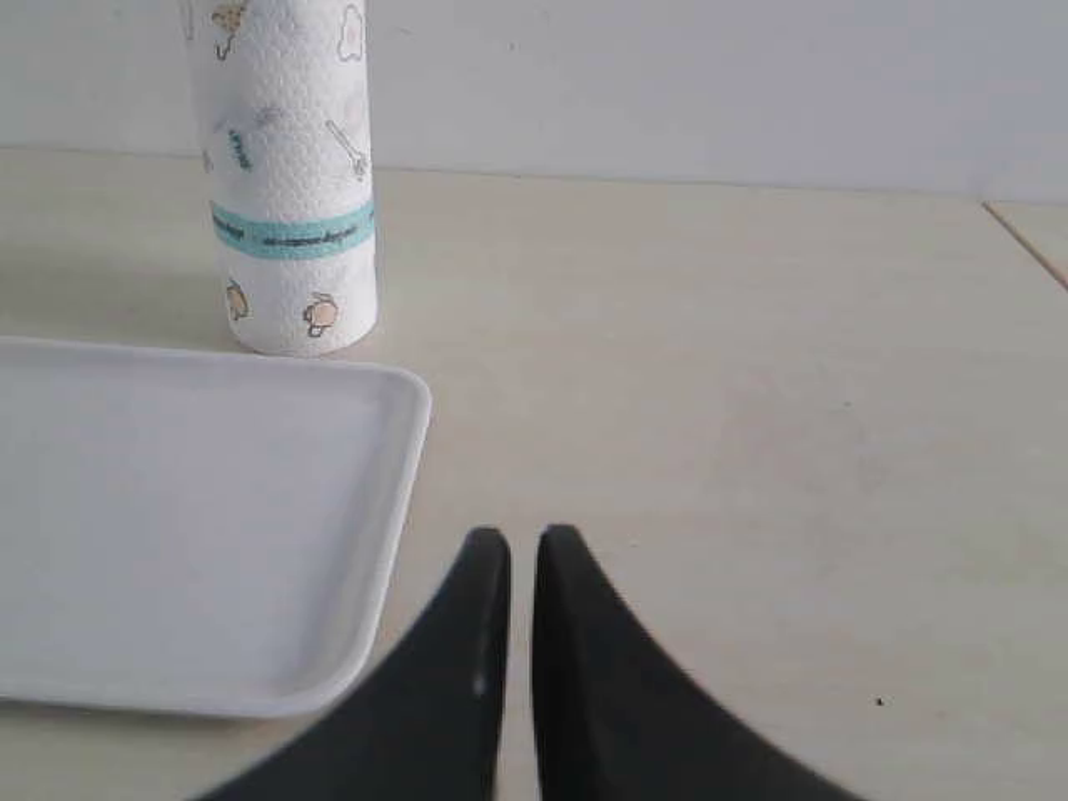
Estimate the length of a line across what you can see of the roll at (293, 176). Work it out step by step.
Actual size ≈ 7.7 cm
Opposite edges: (208, 180), (370, 173)
Apparent size = √((370 - 208)² + (180 - 173)²) = 162 px
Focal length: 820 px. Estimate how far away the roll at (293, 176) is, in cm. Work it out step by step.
Distance = focal length · actual size / apparent size = 820 · 7.7 / 162 = 39.0 cm
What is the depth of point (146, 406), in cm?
40.6
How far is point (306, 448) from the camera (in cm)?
38.7
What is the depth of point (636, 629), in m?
0.09
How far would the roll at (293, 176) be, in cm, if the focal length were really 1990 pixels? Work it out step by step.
Distance = focal length · actual size / apparent size = 1990 · 7.7 / 162 = 94.6 cm
